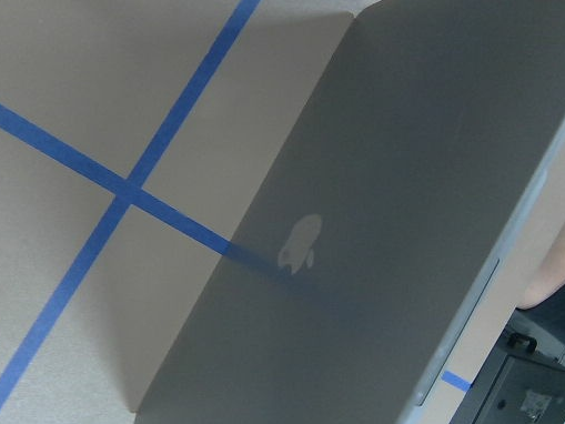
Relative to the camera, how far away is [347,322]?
0.182m

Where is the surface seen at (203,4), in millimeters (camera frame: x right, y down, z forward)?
(-44, -114, 284)

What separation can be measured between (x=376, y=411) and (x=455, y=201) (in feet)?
0.228

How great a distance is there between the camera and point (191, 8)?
281 mm

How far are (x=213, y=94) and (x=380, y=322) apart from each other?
0.599 feet

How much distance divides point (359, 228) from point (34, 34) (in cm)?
17.9

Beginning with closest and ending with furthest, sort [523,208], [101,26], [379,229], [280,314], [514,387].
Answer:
[523,208] < [379,229] < [280,314] < [101,26] < [514,387]

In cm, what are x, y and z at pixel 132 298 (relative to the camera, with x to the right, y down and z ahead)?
(-8.9, 5.1, 30.3)

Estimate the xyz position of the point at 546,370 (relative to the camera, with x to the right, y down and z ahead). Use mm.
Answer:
(786, 472, 1551)

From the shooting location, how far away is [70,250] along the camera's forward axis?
0.278m

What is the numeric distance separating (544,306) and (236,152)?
0.444 metres

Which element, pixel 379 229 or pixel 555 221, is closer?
pixel 379 229

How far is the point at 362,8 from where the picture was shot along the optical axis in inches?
13.37

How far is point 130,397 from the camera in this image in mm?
319

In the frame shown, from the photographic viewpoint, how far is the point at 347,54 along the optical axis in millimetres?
314

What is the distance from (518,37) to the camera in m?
0.182

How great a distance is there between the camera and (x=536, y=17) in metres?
0.179

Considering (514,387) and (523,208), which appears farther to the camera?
(514,387)

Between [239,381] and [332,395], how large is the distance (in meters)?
0.070

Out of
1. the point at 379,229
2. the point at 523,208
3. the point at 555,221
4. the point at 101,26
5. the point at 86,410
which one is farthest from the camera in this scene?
the point at 555,221

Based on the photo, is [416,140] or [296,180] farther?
[296,180]

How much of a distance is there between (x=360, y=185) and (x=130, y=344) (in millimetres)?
178

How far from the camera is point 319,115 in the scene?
0.305m
